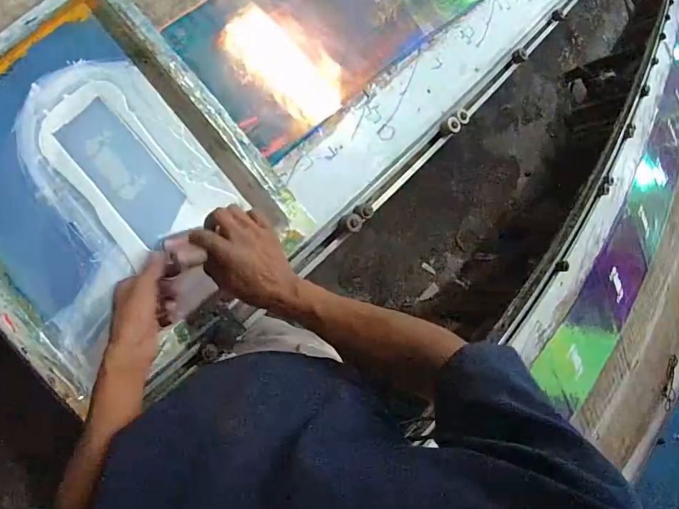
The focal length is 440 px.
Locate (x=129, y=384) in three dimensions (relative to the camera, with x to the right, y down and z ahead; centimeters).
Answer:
(-22.1, 14.5, 42.3)

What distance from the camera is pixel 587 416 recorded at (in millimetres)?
1071

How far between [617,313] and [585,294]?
0.721 feet

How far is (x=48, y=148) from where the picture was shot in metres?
0.528

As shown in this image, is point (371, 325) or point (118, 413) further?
point (371, 325)

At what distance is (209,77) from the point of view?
0.632 metres

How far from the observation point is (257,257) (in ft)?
1.664

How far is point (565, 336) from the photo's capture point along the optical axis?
3.298 ft

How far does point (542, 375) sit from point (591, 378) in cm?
24.9

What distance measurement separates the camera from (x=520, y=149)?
191.7 centimetres

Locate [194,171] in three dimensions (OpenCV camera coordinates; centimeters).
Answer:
(-21.5, -12.5, 62.9)

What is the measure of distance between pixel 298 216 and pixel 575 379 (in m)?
0.894

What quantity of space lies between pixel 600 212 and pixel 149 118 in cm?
109.8

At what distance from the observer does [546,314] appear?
0.948 meters

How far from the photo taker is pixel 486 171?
72.83 inches

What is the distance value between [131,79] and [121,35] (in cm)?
7.9

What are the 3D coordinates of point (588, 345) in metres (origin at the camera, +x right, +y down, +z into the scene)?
(0.694, 0.247, 1.054)

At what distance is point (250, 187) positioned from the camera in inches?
26.07

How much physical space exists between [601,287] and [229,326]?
3.314 ft
